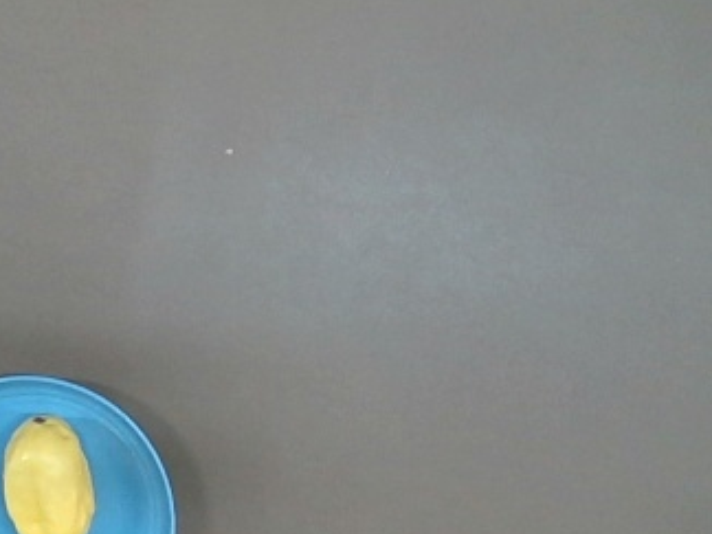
> What depth does the camera see the point at x=91, y=82 at? Use inches.
22.1
> Estimate the camera's range to the point at x=557, y=14. Use inches.
23.8
> How far does the point at x=677, y=73 lie from the point of view of this shot? Use inches.
24.2
> From the point at x=91, y=82, how far is the point at x=557, y=14? Use inches.
12.5
> what depth is the point at x=12, y=29 at
Use inches.
21.8
